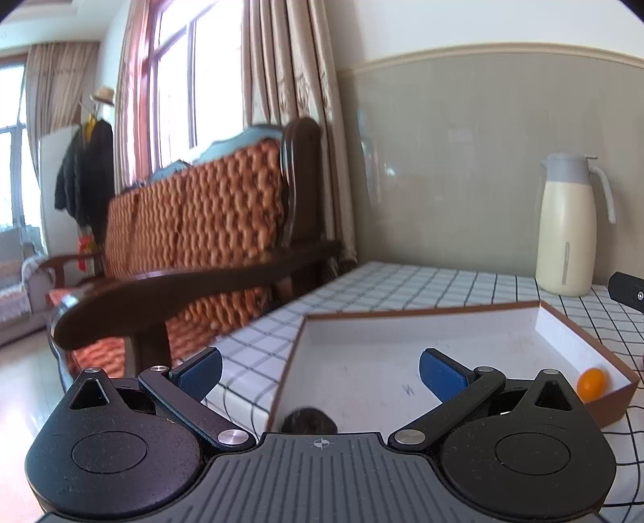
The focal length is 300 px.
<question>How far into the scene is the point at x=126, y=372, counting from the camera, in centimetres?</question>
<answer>41.0 centimetres</answer>
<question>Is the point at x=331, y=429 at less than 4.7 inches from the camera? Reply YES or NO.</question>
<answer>NO</answer>
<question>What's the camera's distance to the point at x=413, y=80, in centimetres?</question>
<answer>63.0 centimetres</answer>
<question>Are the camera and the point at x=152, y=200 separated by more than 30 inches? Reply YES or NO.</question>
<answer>YES</answer>
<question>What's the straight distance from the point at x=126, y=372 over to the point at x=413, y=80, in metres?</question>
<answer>0.903 metres</answer>
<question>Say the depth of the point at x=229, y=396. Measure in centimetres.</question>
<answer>30.8 centimetres</answer>
